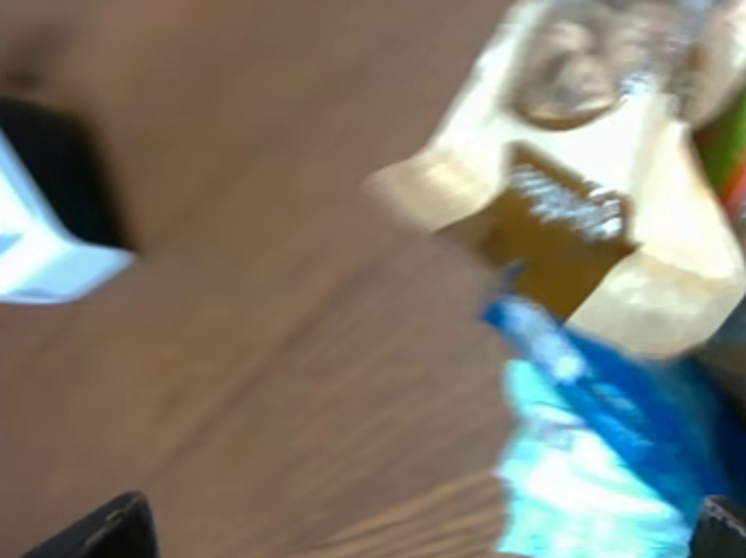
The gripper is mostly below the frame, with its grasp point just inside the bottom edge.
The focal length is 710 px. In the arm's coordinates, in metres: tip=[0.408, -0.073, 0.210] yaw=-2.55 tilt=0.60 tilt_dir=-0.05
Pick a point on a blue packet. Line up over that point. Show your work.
Blue packet: pixel (651, 406)
Where the gripper would land: (662, 338)
Gap right in the picture ≈ -0.002 m
Gap up in the picture ≈ -0.023 m
Picture right, in the arm's axes = (cos(yaw), sin(yaw)) = (cos(-2.55), sin(-2.55)) = (-0.830, -0.558)
Picture up, in the arm's axes = (-sin(yaw), cos(yaw)) = (0.558, -0.830)
Move = gap right * picture right + gap up * picture up = -0.002 * (-0.830, -0.558) + (-0.023) * (0.558, -0.830) = (-0.011, 0.020) m
Target = tip + move = (0.408, -0.073) + (-0.011, 0.020) = (0.397, -0.053) m
Distance to move = sqrt((-0.011)^2 + 0.020^2) = 0.023 m
Lined up already (within 0.02 m)? 0.023 >= 0.02, so no
